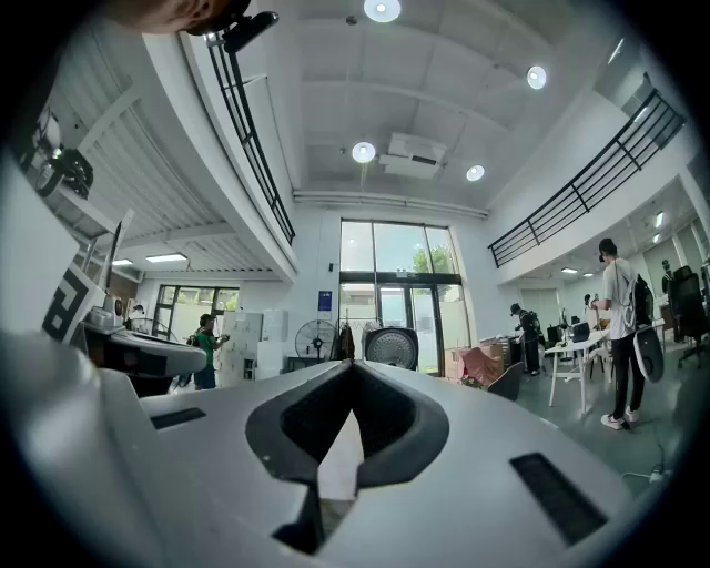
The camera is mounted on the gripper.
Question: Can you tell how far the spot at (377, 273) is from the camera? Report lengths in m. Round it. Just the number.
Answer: 4.3

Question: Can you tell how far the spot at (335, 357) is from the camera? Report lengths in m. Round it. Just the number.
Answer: 3.2

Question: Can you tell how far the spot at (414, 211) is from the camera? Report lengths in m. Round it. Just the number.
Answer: 4.8

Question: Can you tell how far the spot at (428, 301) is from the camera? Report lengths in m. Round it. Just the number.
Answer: 4.2

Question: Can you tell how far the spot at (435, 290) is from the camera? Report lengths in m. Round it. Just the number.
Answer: 4.3

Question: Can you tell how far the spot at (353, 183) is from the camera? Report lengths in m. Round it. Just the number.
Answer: 4.7

